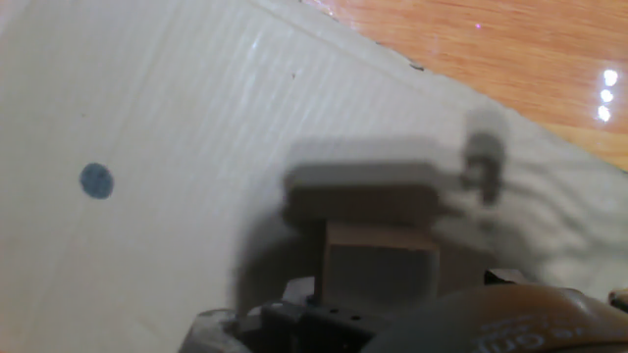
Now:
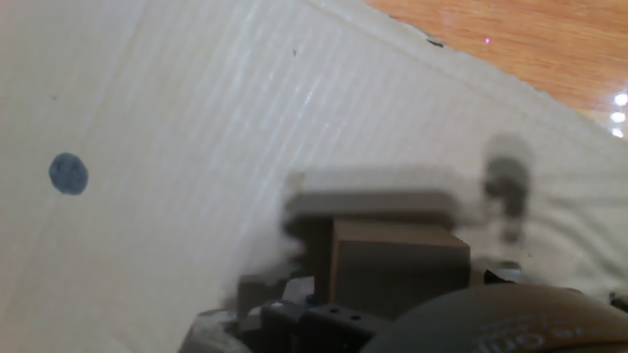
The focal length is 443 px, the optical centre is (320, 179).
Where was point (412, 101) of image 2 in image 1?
[396, 117]
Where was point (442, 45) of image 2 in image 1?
[422, 69]
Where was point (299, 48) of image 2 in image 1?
[298, 71]
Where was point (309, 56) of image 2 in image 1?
[306, 78]
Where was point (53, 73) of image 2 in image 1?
[81, 93]
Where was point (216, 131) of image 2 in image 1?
[225, 144]
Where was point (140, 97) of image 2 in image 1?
[158, 114]
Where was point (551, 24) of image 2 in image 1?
[520, 48]
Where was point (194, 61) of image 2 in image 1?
[205, 82]
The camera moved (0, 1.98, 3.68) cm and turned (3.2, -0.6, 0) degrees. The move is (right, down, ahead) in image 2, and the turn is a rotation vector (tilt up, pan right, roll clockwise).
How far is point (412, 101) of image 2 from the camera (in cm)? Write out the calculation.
Match in image 1: (396, 117)
Lens distortion: small
Without the rotation = (396, 117) rotated by (-3.2, 0.6, 0) degrees = (400, 142)
Parallax in y = 142 − 101 = 41 px
Pixels from centre = 142 − 179 = -37 px
Depth = (focal length × move down − pixels from centre × move ahead) / parallax = (443 × 1.98 − (-37) × 3.68) / 41 = (877.14 − (-136.16)) / 41 = 1013.3 / 41 = 24.7 cm
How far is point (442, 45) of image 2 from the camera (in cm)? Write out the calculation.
Match in image 1: (422, 69)
Lens distortion: small
Without the rotation = (422, 69) rotated by (-3.2, 0.6, 0) degrees = (426, 95)
Parallax in y = 95 − 45 = 50 px
Pixels from centre = 95 − 179 = -84 px
Depth = (focal length × move down − pixels from centre × move ahead) / parallax = (443 × 1.98 − (-84) × 3.68) / 50 = (877.14 − (-309.12)) / 50 = 1186.26 / 50 = 23.7 cm
